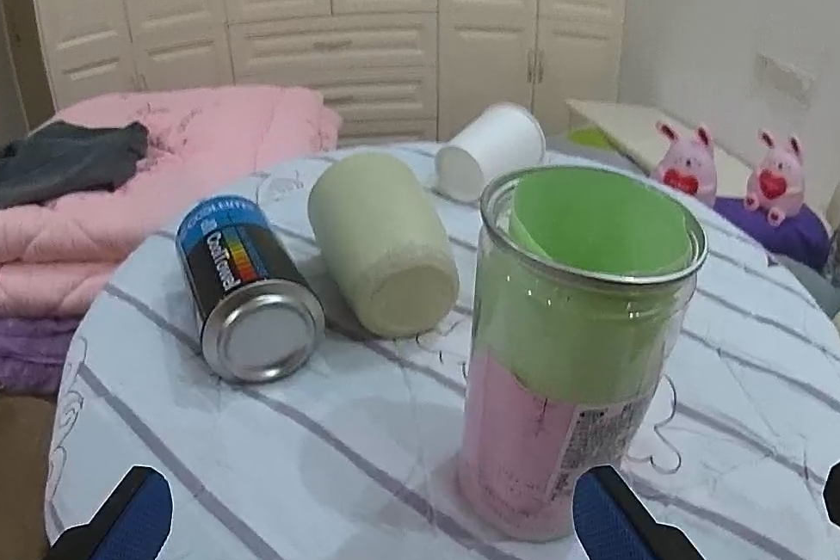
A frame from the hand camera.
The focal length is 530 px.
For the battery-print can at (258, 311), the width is 5.4 cm.
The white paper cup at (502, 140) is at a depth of 42.0 cm.
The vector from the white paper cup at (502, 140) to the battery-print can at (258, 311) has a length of 28.2 cm.
